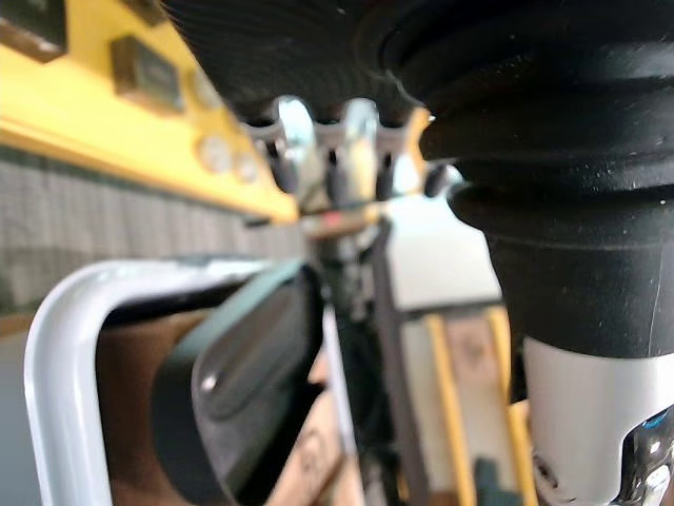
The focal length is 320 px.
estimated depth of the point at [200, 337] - 20 centimeters
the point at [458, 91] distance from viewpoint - 6 centimeters
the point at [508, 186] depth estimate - 7 centimeters
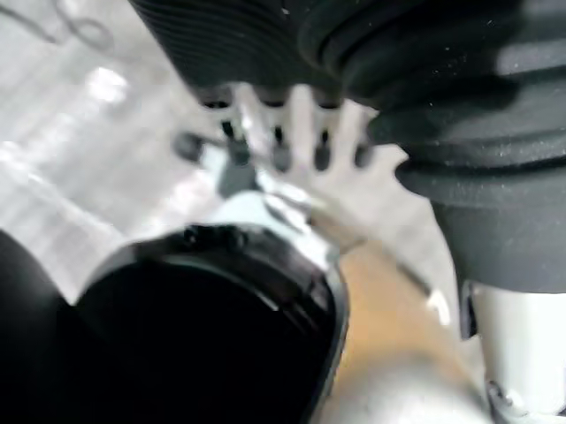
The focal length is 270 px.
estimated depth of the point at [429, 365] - 16 centimeters
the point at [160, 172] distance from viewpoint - 56 centimeters
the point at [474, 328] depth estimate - 9 centimeters
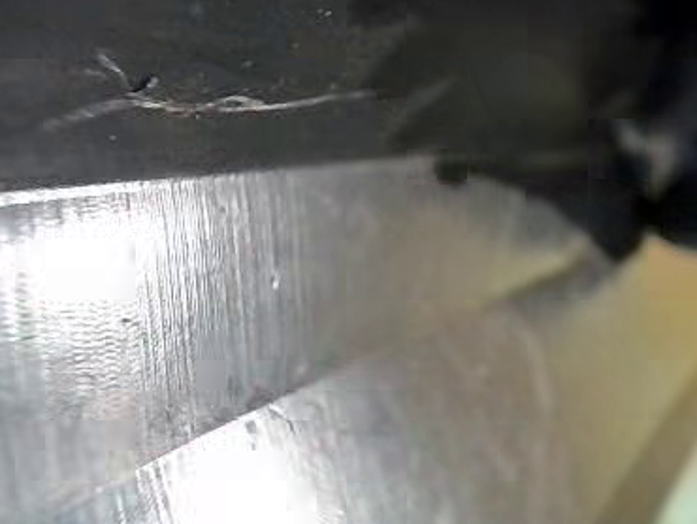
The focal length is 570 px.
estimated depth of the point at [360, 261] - 7 centimeters
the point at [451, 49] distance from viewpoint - 6 centimeters
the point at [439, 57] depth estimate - 6 centimeters
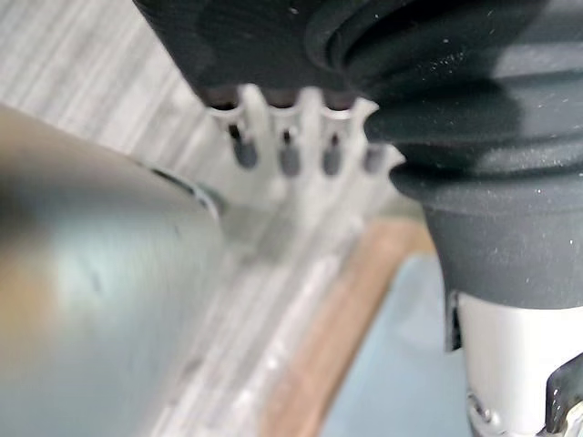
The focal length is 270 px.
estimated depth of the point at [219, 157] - 52 centimeters
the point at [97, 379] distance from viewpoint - 12 centimeters
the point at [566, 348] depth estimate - 6 centimeters
